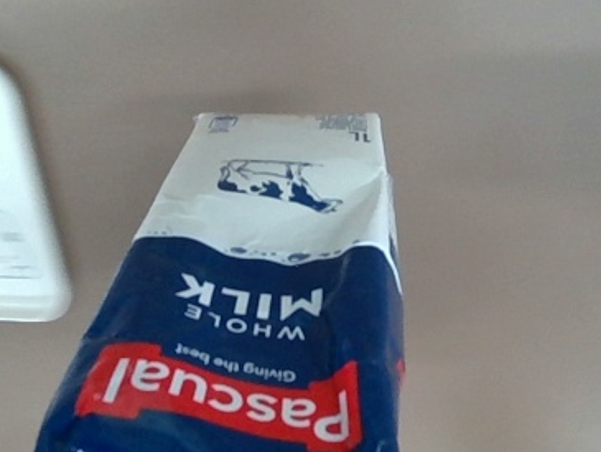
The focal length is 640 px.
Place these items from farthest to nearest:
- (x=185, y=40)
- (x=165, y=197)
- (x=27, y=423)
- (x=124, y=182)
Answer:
(x=27, y=423) > (x=124, y=182) > (x=185, y=40) > (x=165, y=197)

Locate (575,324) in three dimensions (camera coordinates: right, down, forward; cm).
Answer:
(20.7, 7.4, 47.9)

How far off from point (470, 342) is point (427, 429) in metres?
0.100

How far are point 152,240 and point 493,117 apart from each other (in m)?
0.317

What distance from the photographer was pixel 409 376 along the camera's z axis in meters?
0.521

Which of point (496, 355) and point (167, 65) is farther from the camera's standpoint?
point (496, 355)

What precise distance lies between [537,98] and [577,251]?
0.379 ft

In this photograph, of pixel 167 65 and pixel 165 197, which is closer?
pixel 165 197

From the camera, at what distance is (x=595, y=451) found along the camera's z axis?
529mm

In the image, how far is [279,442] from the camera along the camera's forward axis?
0.103m

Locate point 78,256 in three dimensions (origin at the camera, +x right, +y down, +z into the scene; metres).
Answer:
(-0.182, 0.025, 0.516)

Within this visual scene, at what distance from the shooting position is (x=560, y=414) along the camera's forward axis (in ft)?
1.699

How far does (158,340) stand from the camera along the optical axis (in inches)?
4.84

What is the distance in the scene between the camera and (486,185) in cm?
44.2

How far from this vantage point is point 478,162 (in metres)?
0.437

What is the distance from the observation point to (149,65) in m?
0.439

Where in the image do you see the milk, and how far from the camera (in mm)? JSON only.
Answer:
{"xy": [241, 408], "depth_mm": 109}
